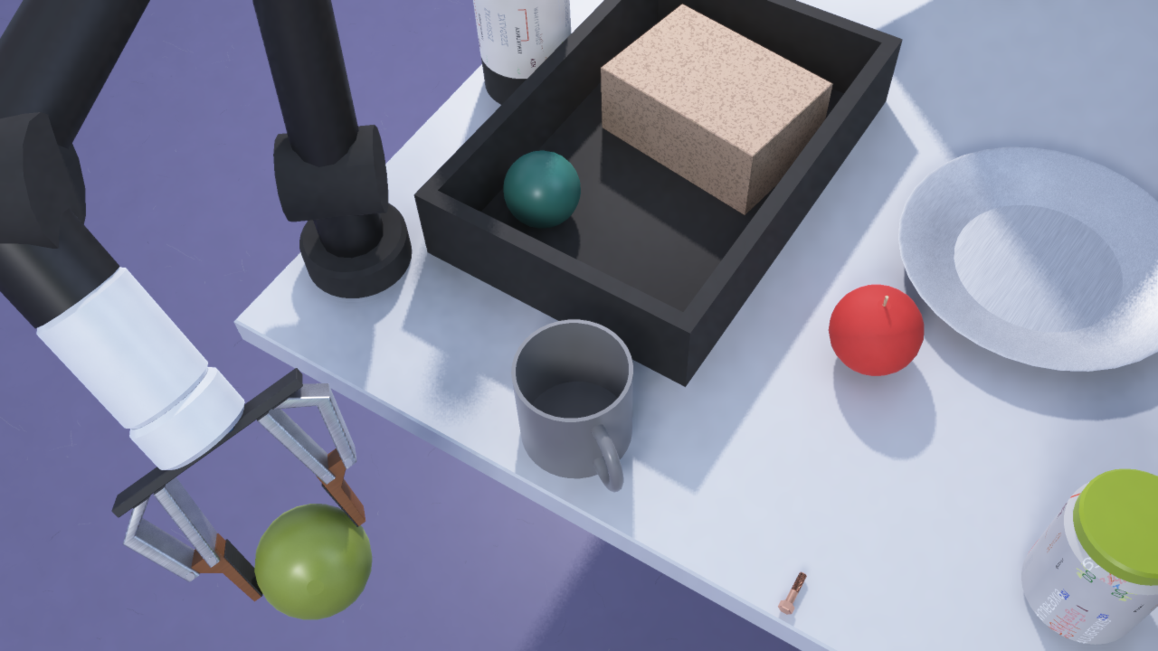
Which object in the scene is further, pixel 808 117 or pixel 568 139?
pixel 568 139

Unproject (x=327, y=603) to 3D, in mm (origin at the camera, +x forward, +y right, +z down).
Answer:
(618, -144, 160)

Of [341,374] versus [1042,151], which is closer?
[341,374]

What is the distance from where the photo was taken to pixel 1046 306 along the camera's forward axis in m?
0.88

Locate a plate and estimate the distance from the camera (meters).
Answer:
(1037, 257), 0.911 meters

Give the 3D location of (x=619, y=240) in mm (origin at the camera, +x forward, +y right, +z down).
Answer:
(938, 35, -74)

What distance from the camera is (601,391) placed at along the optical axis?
0.85 meters

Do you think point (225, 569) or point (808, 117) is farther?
point (808, 117)

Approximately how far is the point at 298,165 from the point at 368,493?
89.0 cm

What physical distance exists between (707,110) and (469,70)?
51.81 inches

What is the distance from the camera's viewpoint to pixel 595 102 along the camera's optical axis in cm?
103.8

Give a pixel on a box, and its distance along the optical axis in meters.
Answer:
(713,106), 0.924 meters

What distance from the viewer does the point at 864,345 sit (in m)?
0.81

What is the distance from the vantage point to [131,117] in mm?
2108

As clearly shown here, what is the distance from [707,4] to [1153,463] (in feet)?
1.88

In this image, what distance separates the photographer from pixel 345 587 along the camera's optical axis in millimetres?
620

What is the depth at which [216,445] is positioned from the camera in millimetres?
601

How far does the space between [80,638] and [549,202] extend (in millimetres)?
1051

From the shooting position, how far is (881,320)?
80.5cm
